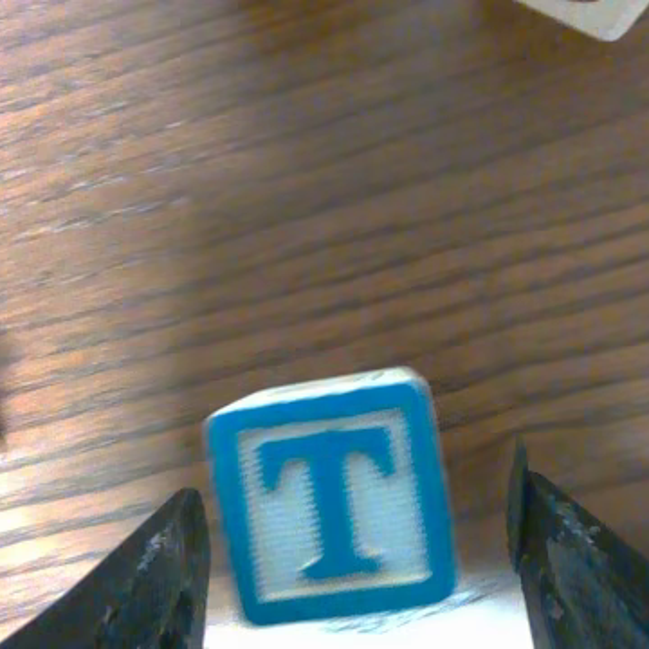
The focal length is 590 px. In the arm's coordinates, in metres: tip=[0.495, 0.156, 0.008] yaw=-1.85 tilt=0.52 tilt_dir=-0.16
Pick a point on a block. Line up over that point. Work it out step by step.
Block: at (323, 444)
Where the gripper would land: (346, 536)
Gap right in the image: about -0.002 m
Gap up in the image: about 0.017 m
Image right, in the arm's axes = (cos(yaw), sin(yaw)) = (cos(-1.85), sin(-1.85)) = (-0.276, -0.961)
Image up, in the arm's axes = (-sin(yaw), cos(yaw)) = (0.961, -0.276)
Move = gap right * image right + gap up * image up = -0.002 * (-0.276, -0.961) + 0.017 * (0.961, -0.276) = (0.017, -0.003) m
Goal = tip + move = (0.495, 0.156) + (0.017, -0.003) = (0.512, 0.153) m
Distance to move = sqrt(0.017^2 + (-0.003)^2) = 0.017 m
Lined up before the move (within 0.02 m)? 0.017 < 0.02, so yes
